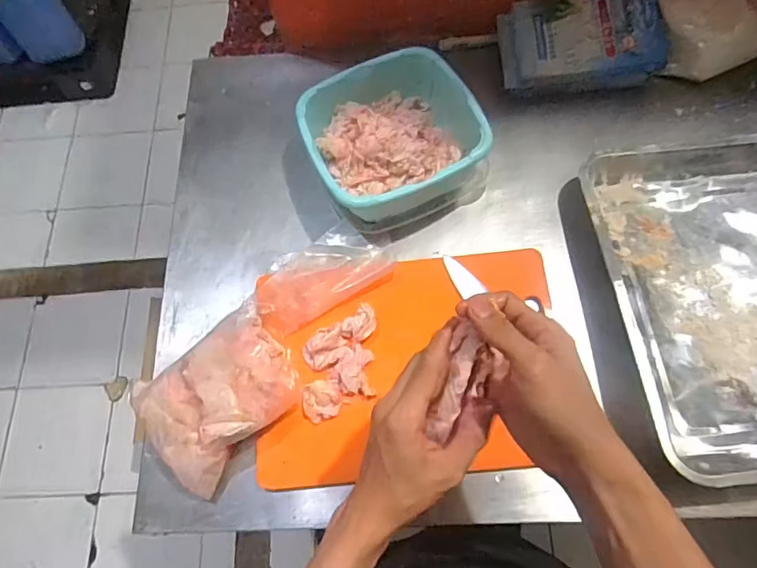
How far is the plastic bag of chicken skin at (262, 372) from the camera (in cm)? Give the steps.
Endpoints: (355, 239), (160, 459)
True size: about 33.5 cm
Size in the image = sqrt((355 - 160)^2 + (459 - 239)^2) = 294 px
Focal length: about 490 px
Distance from the camera = focal length * true size / size in the image = 490 * 33.5 / 294 = 55.8 cm
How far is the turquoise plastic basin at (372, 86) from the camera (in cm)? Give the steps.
Endpoints: (316, 171), (474, 96)
True size: about 21.9 cm
Size in the image = sqrt((474 - 316)^2 + (171 - 96)^2) = 175 px
Distance from the camera = focal length * true size / size in the image = 490 * 21.9 / 175 = 61.3 cm
